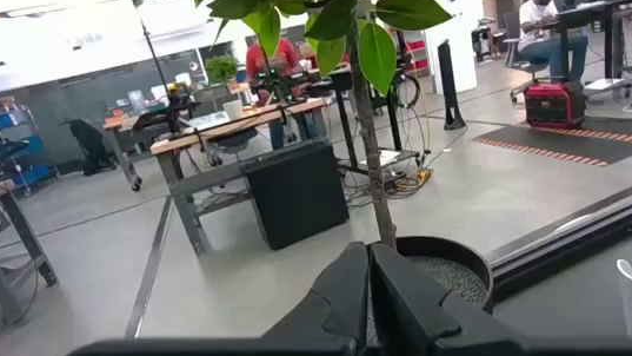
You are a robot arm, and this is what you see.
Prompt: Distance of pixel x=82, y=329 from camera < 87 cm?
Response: Nope

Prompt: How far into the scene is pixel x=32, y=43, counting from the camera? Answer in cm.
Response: 377.6 cm

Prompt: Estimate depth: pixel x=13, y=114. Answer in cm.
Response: 401.6 cm

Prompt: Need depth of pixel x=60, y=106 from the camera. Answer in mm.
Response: 4124 mm

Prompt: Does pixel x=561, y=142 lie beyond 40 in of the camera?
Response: Yep

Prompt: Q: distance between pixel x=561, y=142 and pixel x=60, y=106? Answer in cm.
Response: 460.8 cm

